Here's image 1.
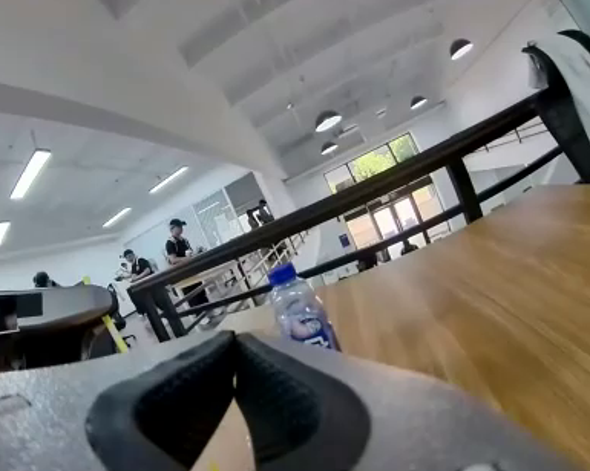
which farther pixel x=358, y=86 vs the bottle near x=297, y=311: pixel x=358, y=86
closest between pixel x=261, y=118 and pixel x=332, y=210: pixel x=332, y=210
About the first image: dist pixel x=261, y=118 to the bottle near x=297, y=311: 5.9 meters
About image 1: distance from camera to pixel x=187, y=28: 2.2 meters
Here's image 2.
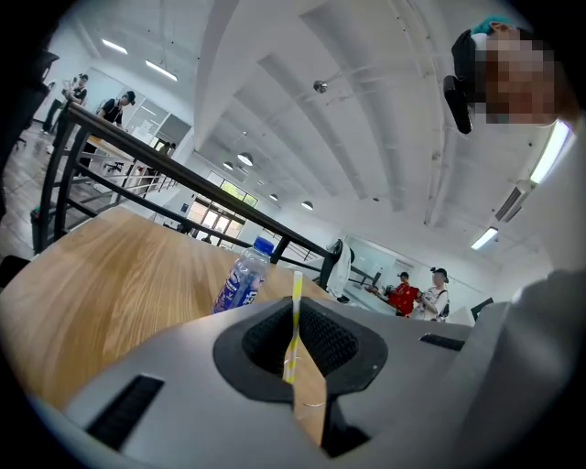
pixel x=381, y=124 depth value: 2.1 meters
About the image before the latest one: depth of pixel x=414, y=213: 6.8 meters
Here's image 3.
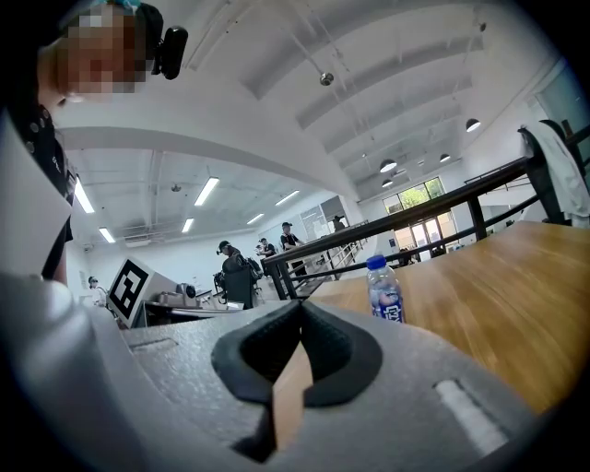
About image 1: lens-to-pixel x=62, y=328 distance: 0.1 meters
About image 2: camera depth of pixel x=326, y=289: 1.1 meters
